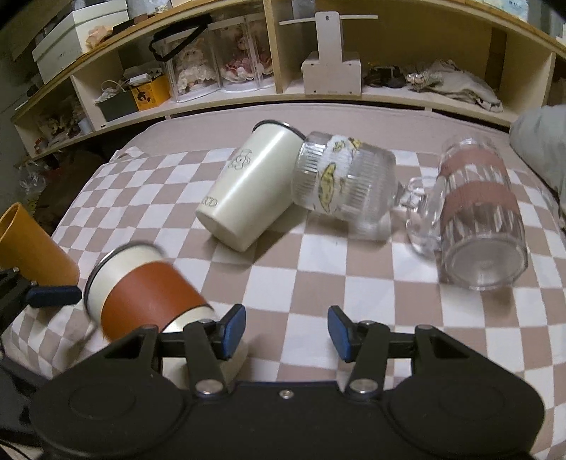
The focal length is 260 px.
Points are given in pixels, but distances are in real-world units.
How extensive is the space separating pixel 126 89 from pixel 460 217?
97.4cm

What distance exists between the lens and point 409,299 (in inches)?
7.51

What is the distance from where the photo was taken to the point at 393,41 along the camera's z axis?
562mm

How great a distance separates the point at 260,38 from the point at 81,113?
0.853m

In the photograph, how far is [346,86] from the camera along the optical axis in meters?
0.508

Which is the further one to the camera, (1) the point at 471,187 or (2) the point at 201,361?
(1) the point at 471,187

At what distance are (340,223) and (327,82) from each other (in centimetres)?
43.9

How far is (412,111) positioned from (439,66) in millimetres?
197

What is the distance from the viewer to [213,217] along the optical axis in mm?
199

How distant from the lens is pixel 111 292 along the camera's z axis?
13.2 cm

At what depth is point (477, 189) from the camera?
0.160 meters

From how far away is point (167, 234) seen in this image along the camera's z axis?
269 millimetres

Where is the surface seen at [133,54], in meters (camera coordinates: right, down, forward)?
(-0.612, -0.753, 0.698)

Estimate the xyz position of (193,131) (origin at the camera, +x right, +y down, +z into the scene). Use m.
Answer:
(-0.215, -0.257, 0.528)

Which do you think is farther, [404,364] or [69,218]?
[69,218]

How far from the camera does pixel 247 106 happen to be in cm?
61.5

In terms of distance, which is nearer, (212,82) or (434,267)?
(434,267)

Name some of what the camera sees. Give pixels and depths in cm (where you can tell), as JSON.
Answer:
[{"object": "cream tumbler", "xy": [248, 187], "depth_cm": 20.8}, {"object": "wooden shelf", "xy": [289, 98], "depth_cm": 56.4}, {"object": "ribbed glass jar", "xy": [346, 180]}, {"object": "clear striped mug", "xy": [474, 215]}]
